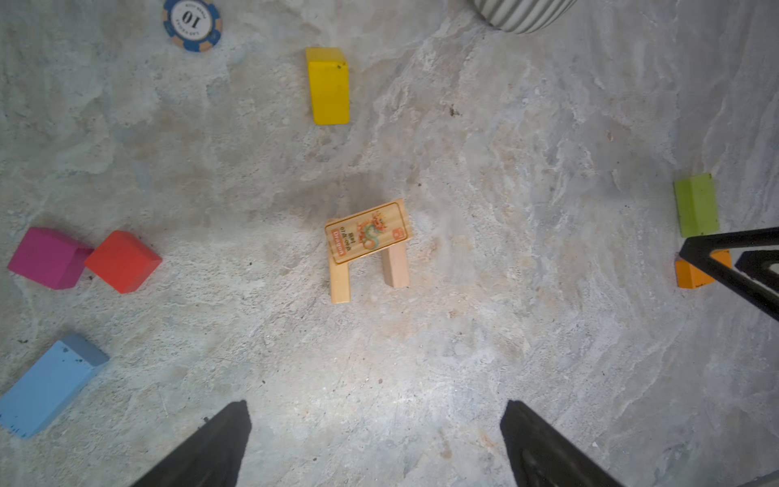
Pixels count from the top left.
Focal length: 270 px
<question>Suppose the yellow brick at pixel (328,84) is dragged straight away from the poker chip at pixel (193,23). Which way does it move in the camera's view, right or left?</question>
<answer>right</answer>
<question>Would the poker chip at pixel (193,23) get closer to the centre if the camera's view shifted right?</question>
<answer>no</answer>
